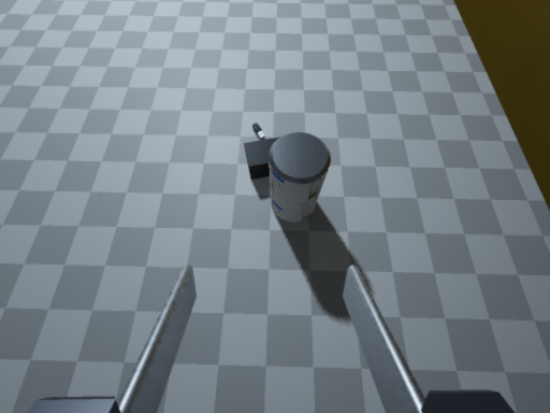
The plug at (258,130) is at a depth of 415 mm.
Along the camera's viewing axis, the point at (362,222) is 361 mm out.
Of the point at (167,14) and the can at (297,174), the shallower in depth is the can at (297,174).
